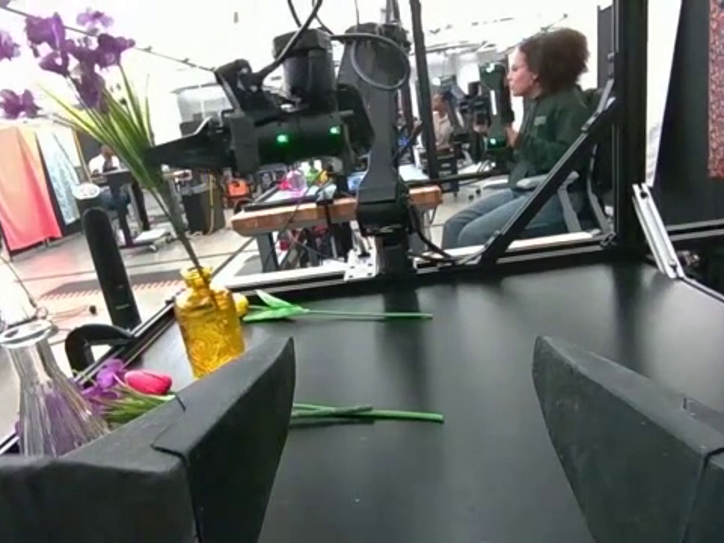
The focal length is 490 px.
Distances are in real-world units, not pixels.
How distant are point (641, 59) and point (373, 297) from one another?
499mm

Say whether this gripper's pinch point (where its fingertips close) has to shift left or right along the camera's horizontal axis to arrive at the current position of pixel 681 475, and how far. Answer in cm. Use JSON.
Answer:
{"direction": "right", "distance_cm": 2.9}

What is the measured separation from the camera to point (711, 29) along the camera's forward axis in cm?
257.2

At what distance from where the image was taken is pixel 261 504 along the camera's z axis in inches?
3.38

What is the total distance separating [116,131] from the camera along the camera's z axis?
0.442m

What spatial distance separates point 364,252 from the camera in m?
0.899

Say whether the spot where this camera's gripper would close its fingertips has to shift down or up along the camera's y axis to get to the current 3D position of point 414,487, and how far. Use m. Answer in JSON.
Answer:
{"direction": "down", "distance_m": 0.135}

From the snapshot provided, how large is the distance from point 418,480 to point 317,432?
0.367ft

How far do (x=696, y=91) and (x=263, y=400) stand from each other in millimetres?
3449

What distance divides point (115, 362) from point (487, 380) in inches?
16.39

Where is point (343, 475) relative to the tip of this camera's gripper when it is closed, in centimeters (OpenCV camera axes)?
(-2.7, 13.5, 26.1)

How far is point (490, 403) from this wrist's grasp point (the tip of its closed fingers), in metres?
0.350

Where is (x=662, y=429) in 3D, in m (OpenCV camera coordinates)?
(0.041, 0.022, 0.065)

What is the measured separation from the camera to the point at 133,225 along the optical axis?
465.2 centimetres

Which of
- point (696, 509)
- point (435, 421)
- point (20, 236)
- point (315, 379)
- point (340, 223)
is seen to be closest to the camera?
point (696, 509)

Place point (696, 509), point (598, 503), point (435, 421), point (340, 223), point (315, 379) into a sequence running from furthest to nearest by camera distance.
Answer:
point (340, 223) → point (315, 379) → point (435, 421) → point (598, 503) → point (696, 509)

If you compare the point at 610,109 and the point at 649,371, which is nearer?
the point at 649,371

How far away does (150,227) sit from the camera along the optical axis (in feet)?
15.527

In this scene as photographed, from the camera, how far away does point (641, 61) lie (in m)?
0.656

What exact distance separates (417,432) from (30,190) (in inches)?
203.97

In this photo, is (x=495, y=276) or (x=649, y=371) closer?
(x=649, y=371)

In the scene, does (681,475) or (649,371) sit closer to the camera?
(681,475)

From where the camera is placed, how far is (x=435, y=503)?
0.329m

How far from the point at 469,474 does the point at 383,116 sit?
0.516 metres

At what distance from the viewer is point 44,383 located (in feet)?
1.119

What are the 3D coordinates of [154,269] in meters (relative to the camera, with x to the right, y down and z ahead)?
(-1.716, -0.018, 4.090)

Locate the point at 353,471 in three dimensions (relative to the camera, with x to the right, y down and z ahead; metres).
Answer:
(-0.006, 0.154, 0.374)
